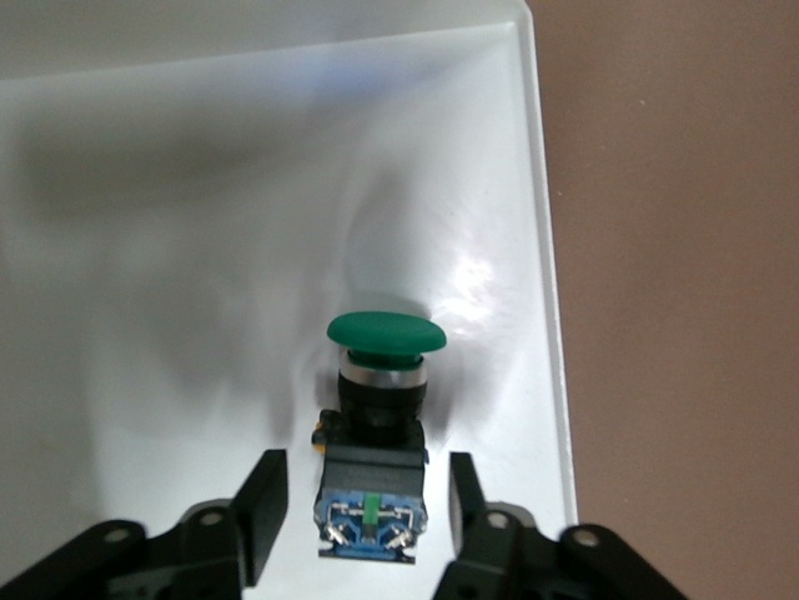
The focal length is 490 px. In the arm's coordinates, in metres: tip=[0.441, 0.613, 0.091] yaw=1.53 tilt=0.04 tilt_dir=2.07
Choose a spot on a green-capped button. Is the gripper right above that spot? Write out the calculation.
Green-capped button: pixel (373, 426)
Where the gripper would land: (370, 477)
Offset right in the image ≈ 0.001 m
Offset up in the image ≈ 0.020 m
Image right, in the arm's axes = (cos(yaw), sin(yaw)) = (cos(1.53), sin(1.53)) = (0.041, 0.999)
Image up, in the arm's axes = (-sin(yaw), cos(yaw)) = (-0.999, 0.041)
Move = offset right · image right + offset up · image up = 0.001 · (0.041, 0.999) + 0.020 · (-0.999, 0.041) = (-0.020, 0.002) m
Goal = tip + move = (0.441, 0.613) + (-0.020, 0.002) = (0.421, 0.615) m
Length of the move = √((-0.020)² + 0.002²) = 0.02010 m
Lined up (within 0.02 m)? 0.02010 ≥ 0.02, so no
